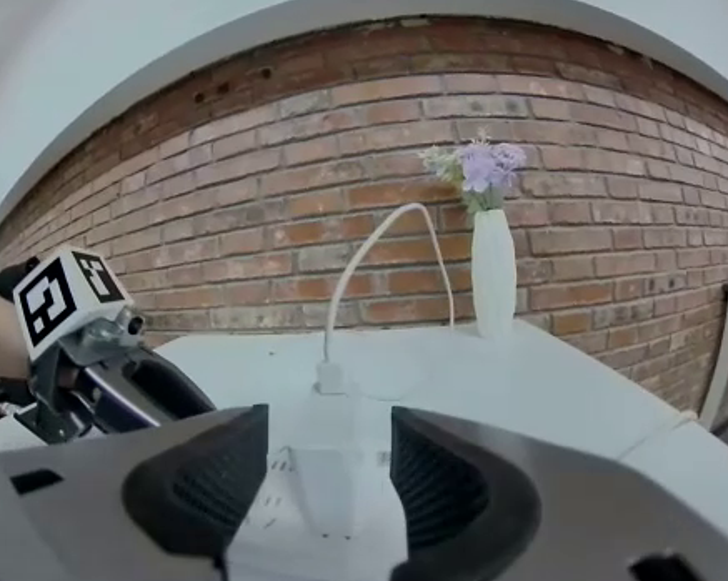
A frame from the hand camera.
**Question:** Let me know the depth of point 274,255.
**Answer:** Its depth is about 52 cm.

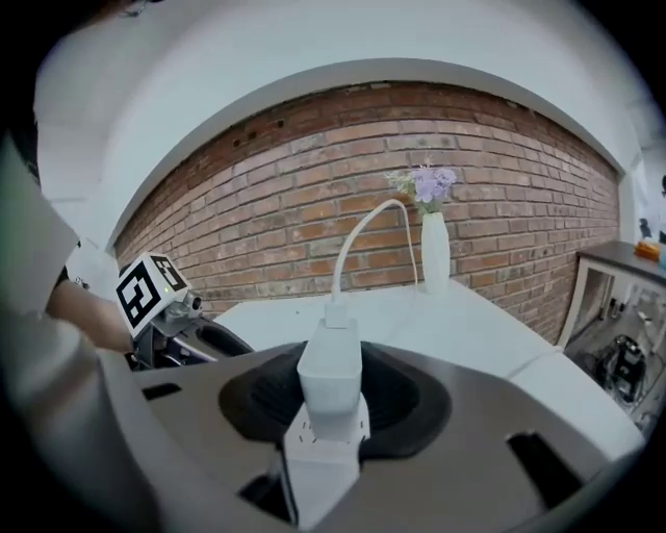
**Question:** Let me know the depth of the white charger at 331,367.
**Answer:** Its depth is about 8 cm.

